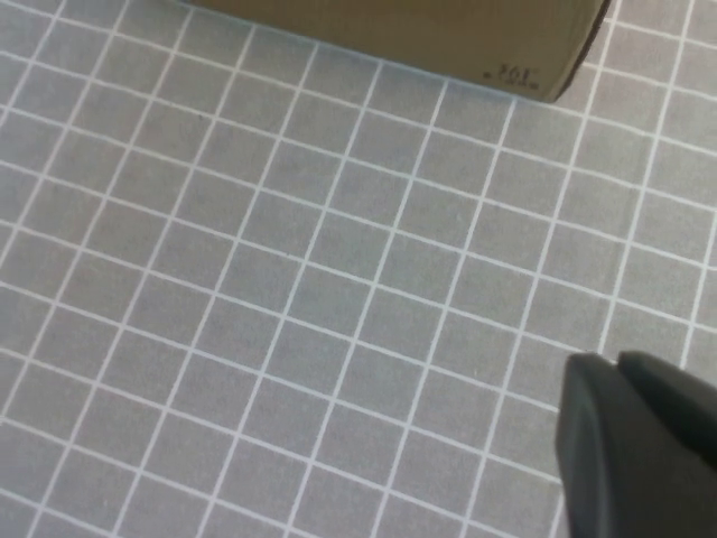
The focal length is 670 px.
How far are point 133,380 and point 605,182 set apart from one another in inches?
13.16

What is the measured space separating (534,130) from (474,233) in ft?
0.284

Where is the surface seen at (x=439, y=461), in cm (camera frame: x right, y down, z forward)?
(5.5, 11.2, 40.8)

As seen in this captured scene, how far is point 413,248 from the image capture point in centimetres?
44.6

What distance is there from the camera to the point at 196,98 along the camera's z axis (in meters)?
0.484

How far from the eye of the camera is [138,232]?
458 mm

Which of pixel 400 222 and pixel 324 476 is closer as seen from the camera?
pixel 324 476

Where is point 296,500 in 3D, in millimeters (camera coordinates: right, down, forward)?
(-32, 134, 406)

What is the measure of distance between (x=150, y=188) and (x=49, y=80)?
118 mm

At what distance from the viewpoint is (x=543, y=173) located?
45.6 cm

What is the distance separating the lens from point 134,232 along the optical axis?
45.8cm

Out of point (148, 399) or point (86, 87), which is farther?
point (86, 87)

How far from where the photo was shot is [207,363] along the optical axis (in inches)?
16.97

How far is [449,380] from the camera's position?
0.420 m

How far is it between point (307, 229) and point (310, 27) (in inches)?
5.75

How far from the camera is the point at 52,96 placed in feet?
1.607

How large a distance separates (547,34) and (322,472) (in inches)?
11.56

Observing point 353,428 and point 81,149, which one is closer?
point 353,428

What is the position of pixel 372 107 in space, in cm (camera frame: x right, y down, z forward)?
(1.6, -12.0, 47.6)

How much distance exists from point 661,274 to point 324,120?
246mm

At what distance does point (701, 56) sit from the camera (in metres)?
0.474
